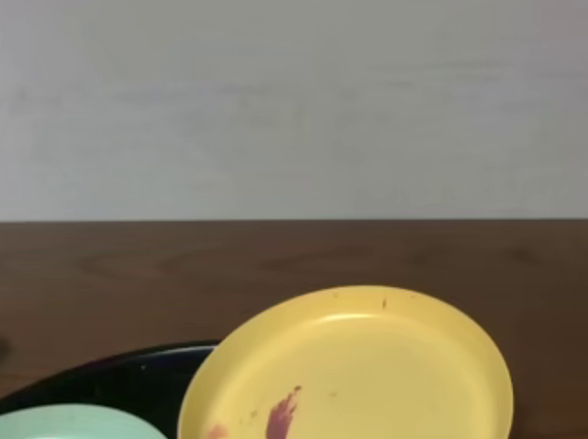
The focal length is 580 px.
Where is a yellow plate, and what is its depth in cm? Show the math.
Position in the image: (349, 411)
Edge pixels: (181, 420), (510, 420)
Size in pixels = 510 − 181 = 329 px
Physical size ≈ 18.0 cm
Distance from the camera = focal length × physical size / size in pixels = 580 × 18.0 / 329 = 31.7 cm
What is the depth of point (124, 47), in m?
0.570
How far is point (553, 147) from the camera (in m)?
0.549
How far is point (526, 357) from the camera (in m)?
0.392
